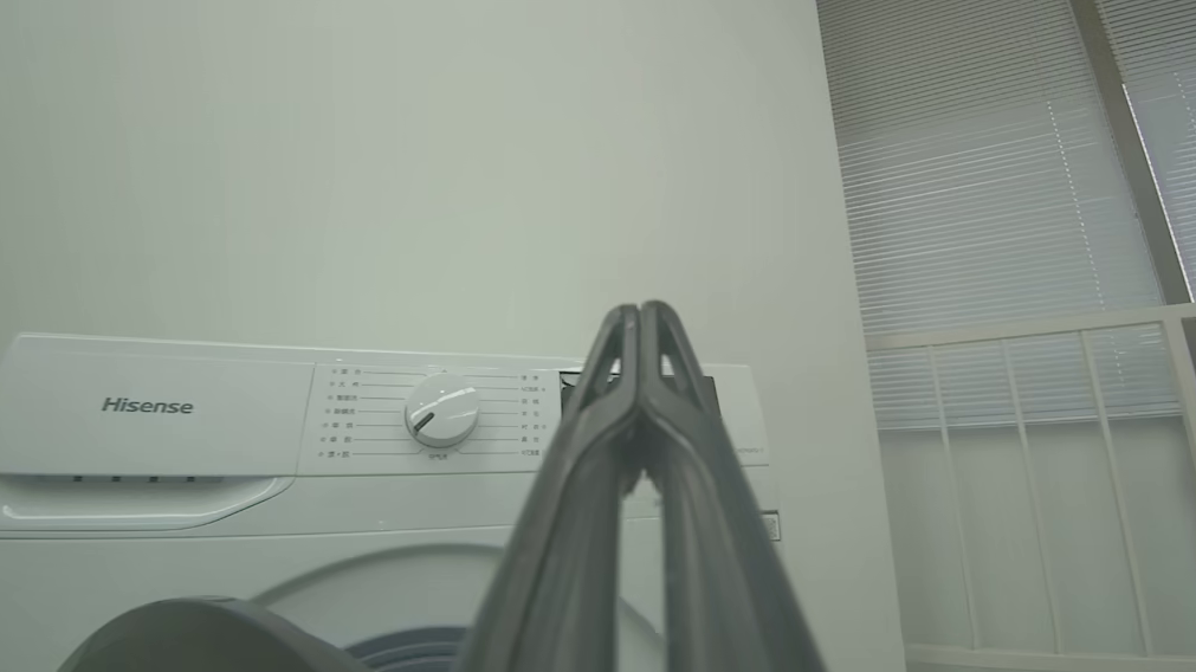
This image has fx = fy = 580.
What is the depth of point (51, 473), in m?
0.354
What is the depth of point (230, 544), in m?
0.382
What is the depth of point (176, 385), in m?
0.401
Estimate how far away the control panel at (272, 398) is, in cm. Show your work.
Real size ≈ 9.3 cm
Edges: (269, 477), (275, 348)
Size in pixels = sqrt((275 - 269)^2 + (477 - 348)^2) = 129 px
Depth = focal length * real size / size in pixels = 580 * 9.3 / 129 = 41.8 cm
